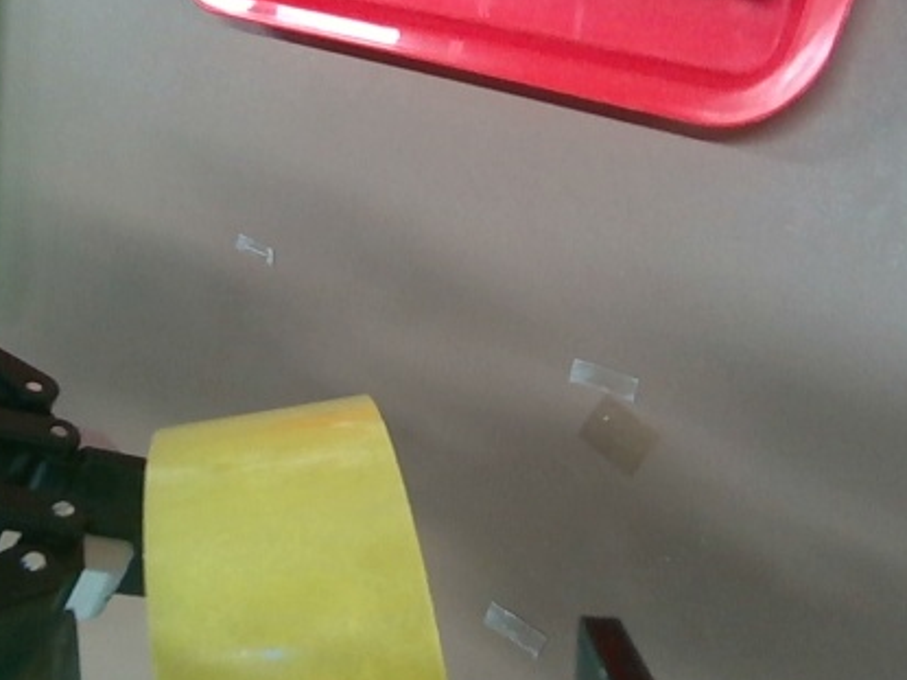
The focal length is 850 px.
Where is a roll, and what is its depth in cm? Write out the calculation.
Location: (311, 641)
Endpoints: (151, 651), (436, 619)
Size in the image = sqrt((436 - 151)^2 + (651 - 619)^2) = 287 px
Actual size ≈ 5.5 cm
Distance from the camera = focal length * actual size / size in the image = 850 * 5.5 / 287 = 16.3 cm
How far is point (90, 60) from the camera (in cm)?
54.5
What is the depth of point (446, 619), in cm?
42.9
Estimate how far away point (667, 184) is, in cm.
35.5
